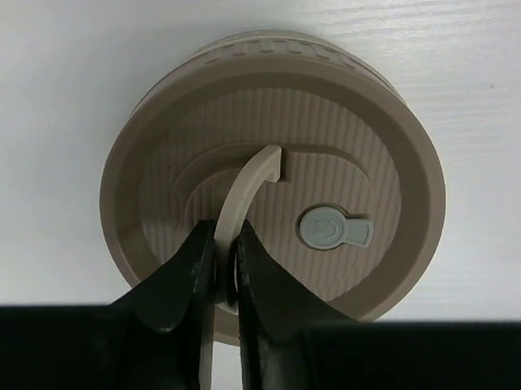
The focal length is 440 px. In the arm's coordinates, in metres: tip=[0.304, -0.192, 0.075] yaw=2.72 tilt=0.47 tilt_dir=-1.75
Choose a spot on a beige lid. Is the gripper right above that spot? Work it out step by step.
Beige lid: at (359, 157)
Where the gripper would land: (241, 164)
Gap right in the image ≈ 0.042 m
Gap up in the image ≈ 0.028 m
Image right, in the arm's axes = (cos(yaw), sin(yaw)) = (cos(2.72), sin(2.72)) = (-0.912, 0.409)
Image up, in the arm's axes = (-sin(yaw), cos(yaw)) = (-0.409, -0.912)
Move = gap right * image right + gap up * image up = 0.042 * (-0.912, 0.409) + 0.028 * (-0.409, -0.912) = (-0.050, -0.008) m
Goal = tip + move = (0.304, -0.192) + (-0.050, -0.008) = (0.254, -0.200) m
Distance to move = sqrt((-0.050)^2 + (-0.008)^2) = 0.051 m
Lined up (within 0.02 m)? 0.051 >= 0.02, so no
